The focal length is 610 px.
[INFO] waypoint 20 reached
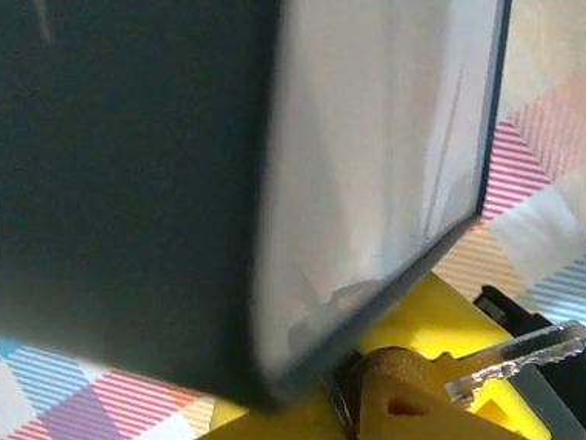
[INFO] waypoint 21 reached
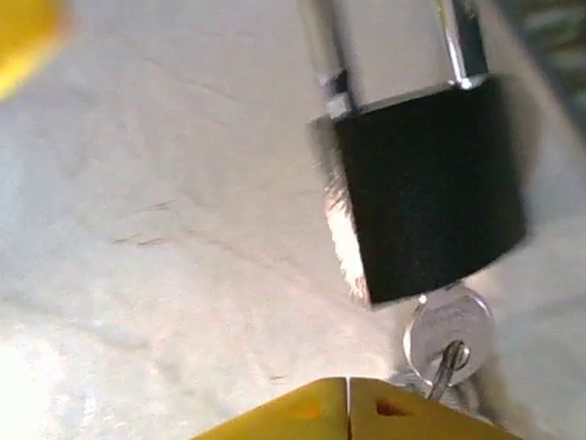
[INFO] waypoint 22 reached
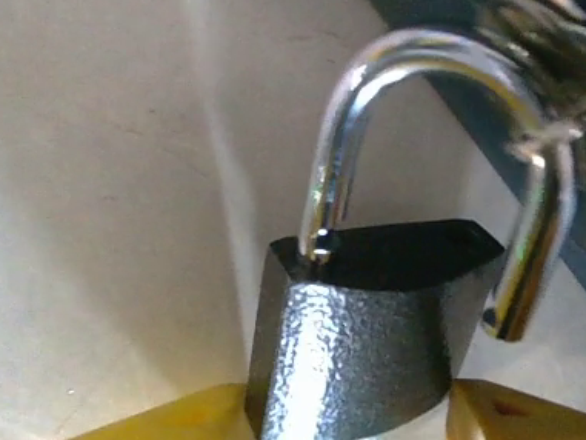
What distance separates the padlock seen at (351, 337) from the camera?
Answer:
2.8 inches
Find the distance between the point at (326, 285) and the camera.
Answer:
2.7 inches
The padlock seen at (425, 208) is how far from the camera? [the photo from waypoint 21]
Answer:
3.5 inches
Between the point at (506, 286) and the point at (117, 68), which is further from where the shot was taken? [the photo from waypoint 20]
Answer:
The point at (506, 286)
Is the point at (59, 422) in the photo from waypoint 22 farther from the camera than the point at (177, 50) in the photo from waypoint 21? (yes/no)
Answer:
No
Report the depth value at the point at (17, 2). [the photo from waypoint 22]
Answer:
3.4 inches
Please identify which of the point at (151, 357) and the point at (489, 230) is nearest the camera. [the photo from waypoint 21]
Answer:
The point at (489, 230)
